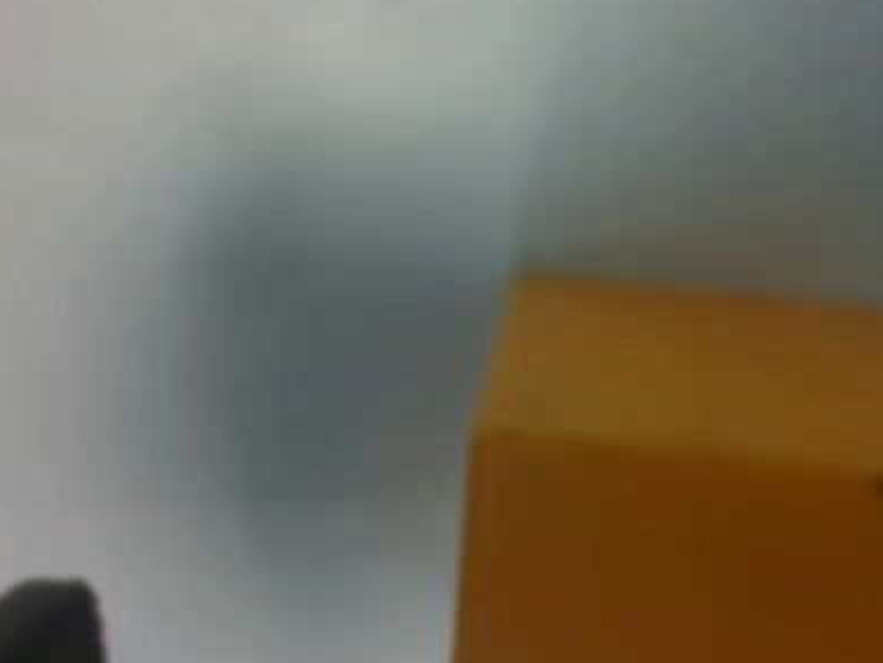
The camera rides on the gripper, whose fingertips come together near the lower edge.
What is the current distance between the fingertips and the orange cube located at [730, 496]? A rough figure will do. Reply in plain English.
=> The straight-line distance between the gripper tips and the orange cube located at [730, 496] is 2 centimeters.
